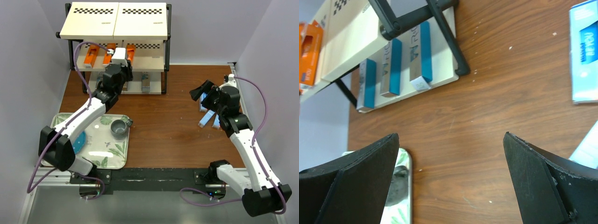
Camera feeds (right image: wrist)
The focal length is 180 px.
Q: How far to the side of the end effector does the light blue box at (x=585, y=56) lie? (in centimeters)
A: Right by 20.8 cm.
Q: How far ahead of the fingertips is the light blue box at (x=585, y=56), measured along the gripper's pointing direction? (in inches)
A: About 6.7 in.
